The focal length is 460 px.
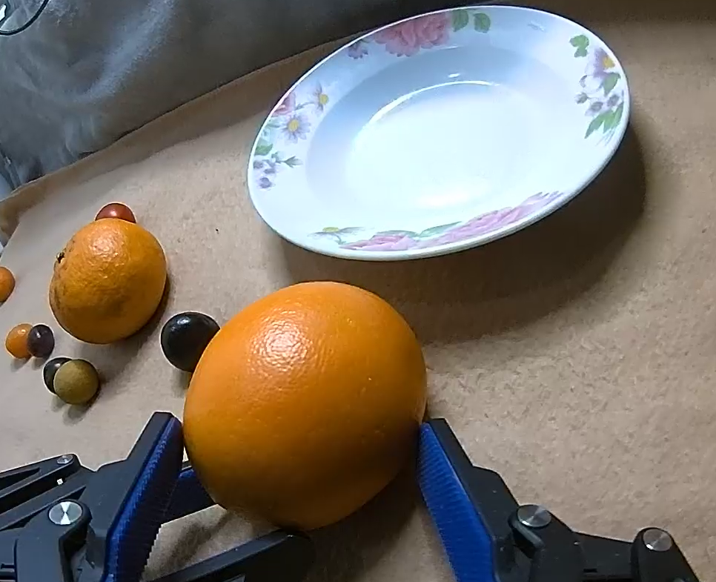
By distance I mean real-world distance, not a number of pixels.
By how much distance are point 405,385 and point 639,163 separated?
13.9 cm

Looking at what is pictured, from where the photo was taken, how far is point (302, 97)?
0.786 ft

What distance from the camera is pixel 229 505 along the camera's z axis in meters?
0.107

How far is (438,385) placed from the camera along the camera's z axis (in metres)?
0.148

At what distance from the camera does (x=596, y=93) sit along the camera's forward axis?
15.7 cm

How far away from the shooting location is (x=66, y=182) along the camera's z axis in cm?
40.6

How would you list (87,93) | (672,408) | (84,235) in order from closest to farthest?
(672,408) → (84,235) → (87,93)

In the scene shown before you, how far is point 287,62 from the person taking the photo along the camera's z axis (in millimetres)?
286

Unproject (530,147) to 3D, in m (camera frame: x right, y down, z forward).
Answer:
(0.075, -0.061, 0.179)

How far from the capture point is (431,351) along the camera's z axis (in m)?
0.156

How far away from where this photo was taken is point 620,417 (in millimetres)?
117

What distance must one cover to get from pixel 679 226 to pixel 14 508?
25.4 cm

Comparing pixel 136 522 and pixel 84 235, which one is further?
pixel 84 235

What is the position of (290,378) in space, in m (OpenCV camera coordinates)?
(-0.015, 0.020, 0.104)

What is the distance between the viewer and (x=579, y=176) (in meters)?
0.134

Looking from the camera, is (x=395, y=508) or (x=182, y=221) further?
(x=182, y=221)

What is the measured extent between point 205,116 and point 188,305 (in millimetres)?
182

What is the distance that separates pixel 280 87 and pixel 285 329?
239 mm

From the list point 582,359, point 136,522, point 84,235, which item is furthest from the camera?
point 84,235

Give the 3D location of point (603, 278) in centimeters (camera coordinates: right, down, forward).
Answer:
(8.6, -0.5, 14.3)

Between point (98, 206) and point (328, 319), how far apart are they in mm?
326

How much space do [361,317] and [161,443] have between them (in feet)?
0.193

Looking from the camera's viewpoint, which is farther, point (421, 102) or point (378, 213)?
point (421, 102)
